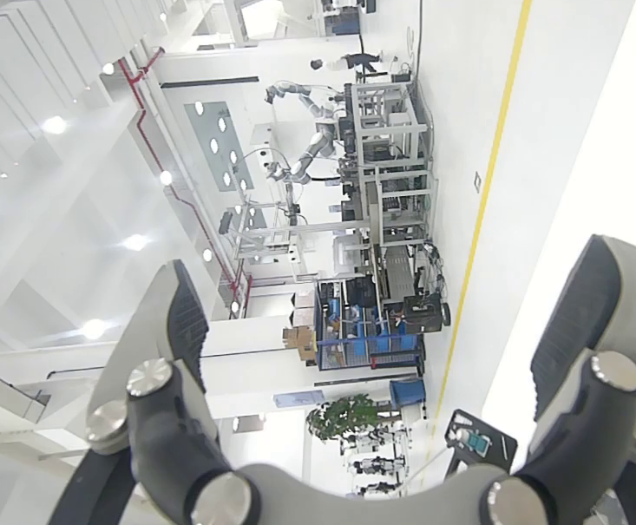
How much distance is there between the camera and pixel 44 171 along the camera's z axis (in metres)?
4.744

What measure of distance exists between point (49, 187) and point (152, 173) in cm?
177.1

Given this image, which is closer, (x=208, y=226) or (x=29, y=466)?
(x=29, y=466)

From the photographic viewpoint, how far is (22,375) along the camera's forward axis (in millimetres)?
5226

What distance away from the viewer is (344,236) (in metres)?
5.060

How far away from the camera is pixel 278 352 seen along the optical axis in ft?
21.244

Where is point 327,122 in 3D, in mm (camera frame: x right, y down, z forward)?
(138, -1616, 4353)

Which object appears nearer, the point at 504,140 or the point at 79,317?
the point at 504,140

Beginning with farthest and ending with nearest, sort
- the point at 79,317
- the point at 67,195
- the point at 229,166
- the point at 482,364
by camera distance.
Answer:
the point at 229,166
the point at 79,317
the point at 67,195
the point at 482,364

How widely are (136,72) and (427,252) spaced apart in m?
4.779

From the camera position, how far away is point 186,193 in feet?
22.144

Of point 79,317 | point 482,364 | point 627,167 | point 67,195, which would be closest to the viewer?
point 627,167

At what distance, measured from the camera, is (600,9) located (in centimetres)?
115.6

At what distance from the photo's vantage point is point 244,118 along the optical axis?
20.530 feet

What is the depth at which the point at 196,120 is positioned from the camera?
6428 millimetres

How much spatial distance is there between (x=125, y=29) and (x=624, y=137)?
5129mm

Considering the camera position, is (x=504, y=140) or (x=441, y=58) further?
(x=441, y=58)

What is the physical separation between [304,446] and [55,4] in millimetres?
6686

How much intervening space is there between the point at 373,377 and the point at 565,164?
5116 mm

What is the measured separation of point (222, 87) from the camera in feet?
19.983

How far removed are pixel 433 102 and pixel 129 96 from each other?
13.817 ft

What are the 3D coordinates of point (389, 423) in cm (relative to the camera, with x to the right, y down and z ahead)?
(116.8, 249.5, 614.8)

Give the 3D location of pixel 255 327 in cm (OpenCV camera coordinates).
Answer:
(-95.9, 103.6, 668.3)
